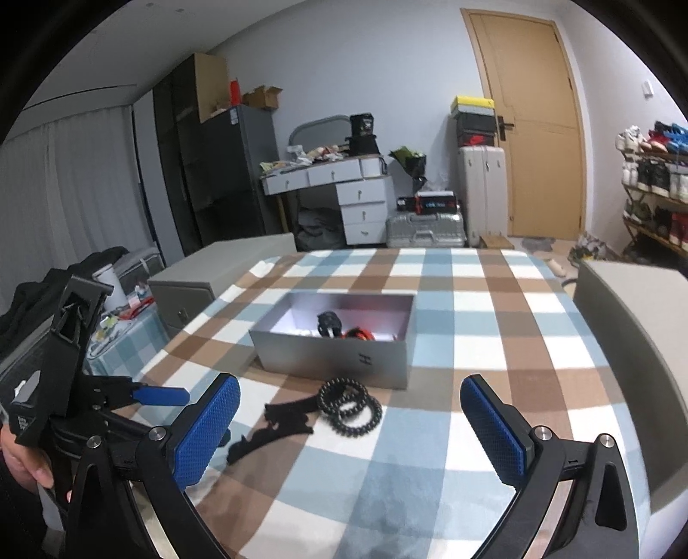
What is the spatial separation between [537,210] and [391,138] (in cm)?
135.1

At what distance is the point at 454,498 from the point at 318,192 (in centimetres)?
237.1

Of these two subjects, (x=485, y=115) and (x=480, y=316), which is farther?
(x=485, y=115)

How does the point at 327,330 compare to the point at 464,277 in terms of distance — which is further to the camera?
the point at 464,277

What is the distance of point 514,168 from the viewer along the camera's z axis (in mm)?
1641

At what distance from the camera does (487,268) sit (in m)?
0.485

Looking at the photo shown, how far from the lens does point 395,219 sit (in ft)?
4.926

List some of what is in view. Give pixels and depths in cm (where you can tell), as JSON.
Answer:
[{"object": "flat black clip", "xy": [288, 423], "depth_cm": 23.1}, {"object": "open grey rectangular box", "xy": [335, 359], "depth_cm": 26.8}, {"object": "black coiled bracelets", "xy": [350, 405]}]

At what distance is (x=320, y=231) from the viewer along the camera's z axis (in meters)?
2.089

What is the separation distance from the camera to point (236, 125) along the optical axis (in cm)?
162.5

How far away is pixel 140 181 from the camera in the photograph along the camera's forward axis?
2.184 meters

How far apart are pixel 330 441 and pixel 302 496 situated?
6.0 cm

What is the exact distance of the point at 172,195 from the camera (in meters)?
2.226

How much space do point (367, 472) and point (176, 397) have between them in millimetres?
187

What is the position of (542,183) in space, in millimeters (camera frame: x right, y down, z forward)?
(1562, -943, 1602)

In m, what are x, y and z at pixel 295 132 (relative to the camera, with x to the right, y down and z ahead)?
(-0.494, -1.452, 1.950)

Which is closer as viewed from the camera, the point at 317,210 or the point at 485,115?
the point at 485,115

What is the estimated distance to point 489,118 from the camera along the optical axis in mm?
1243
